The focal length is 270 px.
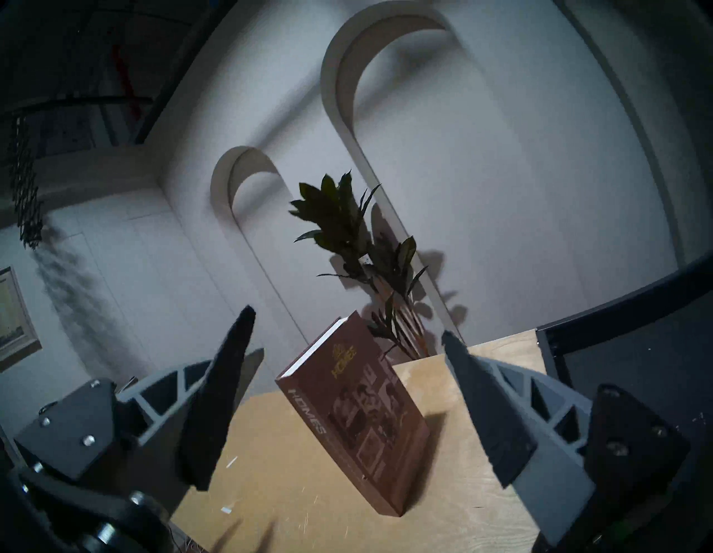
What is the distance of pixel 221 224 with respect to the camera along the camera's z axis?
2166mm

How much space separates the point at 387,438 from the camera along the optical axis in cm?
39.0

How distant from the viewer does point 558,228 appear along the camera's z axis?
1327 mm

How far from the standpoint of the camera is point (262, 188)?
6.801ft

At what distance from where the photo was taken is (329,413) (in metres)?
0.335

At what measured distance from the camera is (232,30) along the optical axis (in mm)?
1518

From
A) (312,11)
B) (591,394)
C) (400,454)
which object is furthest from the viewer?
(312,11)

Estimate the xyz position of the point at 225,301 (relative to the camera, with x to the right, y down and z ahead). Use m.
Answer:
(-1.157, 0.224, 2.405)

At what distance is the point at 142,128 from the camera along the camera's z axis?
2165 millimetres

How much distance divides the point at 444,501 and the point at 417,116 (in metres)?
1.674

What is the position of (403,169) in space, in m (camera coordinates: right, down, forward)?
(0.304, -0.645, 1.598)

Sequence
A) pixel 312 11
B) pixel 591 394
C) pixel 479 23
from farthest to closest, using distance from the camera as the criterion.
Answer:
pixel 312 11
pixel 479 23
pixel 591 394

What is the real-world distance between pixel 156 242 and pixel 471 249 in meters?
2.388

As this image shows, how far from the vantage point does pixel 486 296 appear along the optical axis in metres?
1.635

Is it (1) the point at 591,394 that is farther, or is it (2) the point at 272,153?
(2) the point at 272,153

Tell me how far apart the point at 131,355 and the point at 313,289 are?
4.557 feet

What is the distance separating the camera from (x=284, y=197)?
2.012 metres

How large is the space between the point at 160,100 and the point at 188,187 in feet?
2.765

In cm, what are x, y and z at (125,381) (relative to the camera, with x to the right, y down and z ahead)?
(-151.8, 70.0, 156.9)

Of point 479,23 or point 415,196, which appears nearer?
point 479,23

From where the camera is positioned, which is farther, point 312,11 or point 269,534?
point 312,11

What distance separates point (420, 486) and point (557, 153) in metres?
1.389

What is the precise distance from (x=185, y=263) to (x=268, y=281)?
73.7cm
